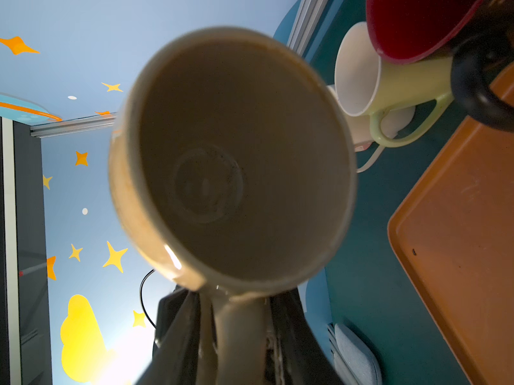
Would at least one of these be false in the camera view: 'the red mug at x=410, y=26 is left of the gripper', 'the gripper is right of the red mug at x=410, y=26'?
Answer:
yes
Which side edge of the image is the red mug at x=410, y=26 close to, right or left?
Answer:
right
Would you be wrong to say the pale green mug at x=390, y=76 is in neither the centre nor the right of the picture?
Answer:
yes
